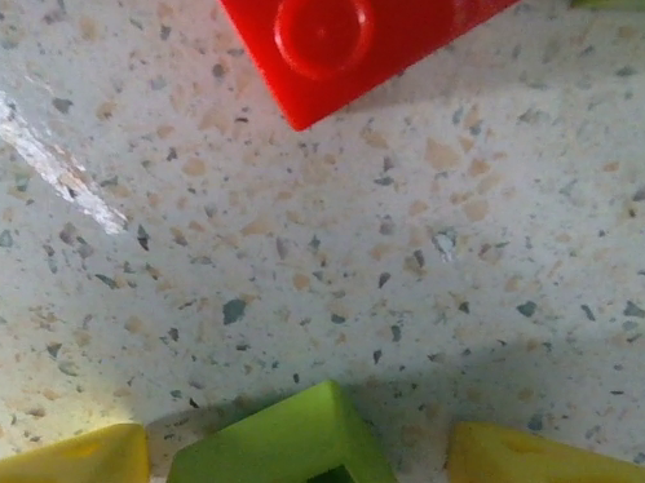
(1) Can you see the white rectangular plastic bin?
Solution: no
(2) What's the camera depth reading for the spot at 569,155?
Solution: approx. 7.8 cm
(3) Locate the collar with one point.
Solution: no collar in view
(4) Check whether the distance from the camera to the red brick at 372,12 is below 10 cm.
Solution: yes
